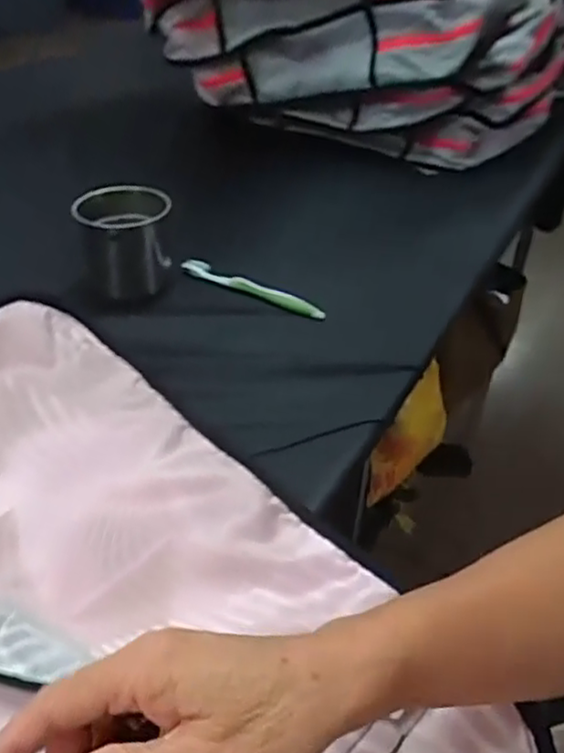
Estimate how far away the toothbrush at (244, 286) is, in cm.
75.7
